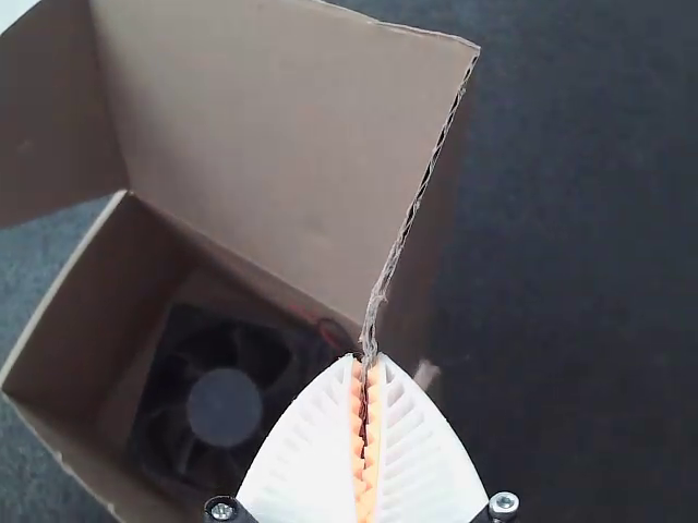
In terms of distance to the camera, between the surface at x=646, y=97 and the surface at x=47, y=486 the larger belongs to the surface at x=646, y=97.
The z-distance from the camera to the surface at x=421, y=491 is 10.8 centimeters.
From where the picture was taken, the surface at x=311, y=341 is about 30.1 centimeters away.
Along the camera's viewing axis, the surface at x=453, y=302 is 32.1 centimeters out.
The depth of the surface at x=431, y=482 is 11.0 centimeters.
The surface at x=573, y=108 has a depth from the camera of 36.7 centimeters.
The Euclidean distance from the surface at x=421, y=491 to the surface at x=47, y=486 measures 30.4 centimeters.
